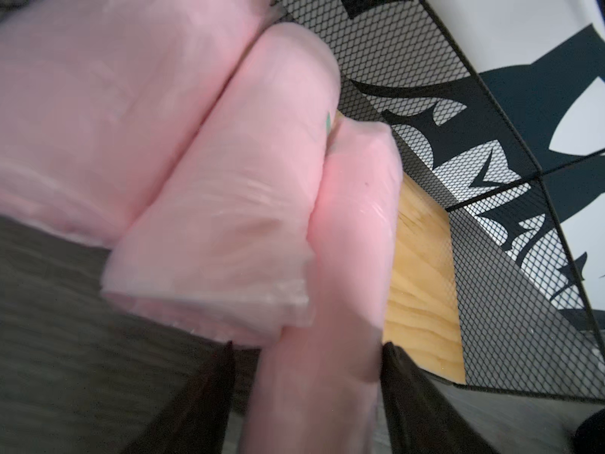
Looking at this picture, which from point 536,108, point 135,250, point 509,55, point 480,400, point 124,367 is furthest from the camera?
point 536,108

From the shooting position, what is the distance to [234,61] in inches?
4.01

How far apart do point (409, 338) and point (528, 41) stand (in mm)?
287

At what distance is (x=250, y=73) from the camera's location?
10.1cm

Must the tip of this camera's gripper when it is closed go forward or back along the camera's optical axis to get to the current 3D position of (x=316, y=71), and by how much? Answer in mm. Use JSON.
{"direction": "forward", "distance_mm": 20}

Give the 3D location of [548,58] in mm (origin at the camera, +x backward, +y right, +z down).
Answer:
(-246, 244, -157)

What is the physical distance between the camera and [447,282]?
0.724ft

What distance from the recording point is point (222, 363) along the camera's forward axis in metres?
0.09

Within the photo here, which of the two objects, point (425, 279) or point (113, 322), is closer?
point (113, 322)

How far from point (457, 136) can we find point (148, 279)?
372 millimetres

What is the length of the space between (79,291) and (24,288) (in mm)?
14

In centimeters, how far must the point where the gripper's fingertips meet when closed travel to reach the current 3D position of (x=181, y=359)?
4.8

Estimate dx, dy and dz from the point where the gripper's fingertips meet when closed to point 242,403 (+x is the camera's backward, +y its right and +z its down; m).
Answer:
(-0.014, -0.026, 0.023)

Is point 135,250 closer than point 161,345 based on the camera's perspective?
Yes

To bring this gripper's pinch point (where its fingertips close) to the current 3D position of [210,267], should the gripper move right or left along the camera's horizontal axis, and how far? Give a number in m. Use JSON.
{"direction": "left", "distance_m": 0.021}

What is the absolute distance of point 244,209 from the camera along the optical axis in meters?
0.07

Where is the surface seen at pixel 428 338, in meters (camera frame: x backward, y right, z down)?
(-0.183, 0.090, 0.073)

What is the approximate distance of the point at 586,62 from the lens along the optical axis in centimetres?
24.3

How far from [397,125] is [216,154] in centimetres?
30.8

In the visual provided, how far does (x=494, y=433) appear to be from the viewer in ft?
0.73

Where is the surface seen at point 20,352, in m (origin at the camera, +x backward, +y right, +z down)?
(-0.077, -0.084, 0.035)

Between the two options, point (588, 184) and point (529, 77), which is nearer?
point (529, 77)

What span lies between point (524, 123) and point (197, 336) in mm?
394

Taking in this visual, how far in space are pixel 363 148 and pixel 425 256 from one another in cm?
13.1

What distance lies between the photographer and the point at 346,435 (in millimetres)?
73

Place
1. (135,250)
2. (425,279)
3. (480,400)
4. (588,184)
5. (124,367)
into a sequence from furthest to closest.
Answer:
(588,184)
(480,400)
(425,279)
(124,367)
(135,250)

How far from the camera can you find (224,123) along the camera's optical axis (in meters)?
0.09
